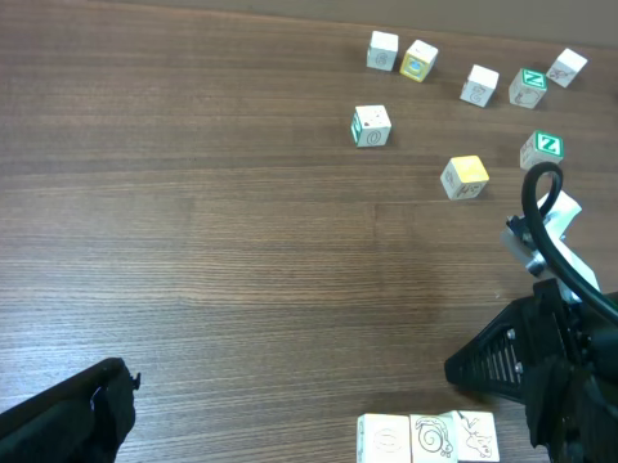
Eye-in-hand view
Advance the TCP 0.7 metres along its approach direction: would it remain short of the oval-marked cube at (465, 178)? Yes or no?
no
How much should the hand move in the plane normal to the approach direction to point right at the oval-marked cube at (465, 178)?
Go 12.0 centimetres right and 5.3 centimetres down.
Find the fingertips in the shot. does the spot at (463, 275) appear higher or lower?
The spot at (463, 275) is higher in the shot.
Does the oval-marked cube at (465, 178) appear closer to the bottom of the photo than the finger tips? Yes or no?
No.
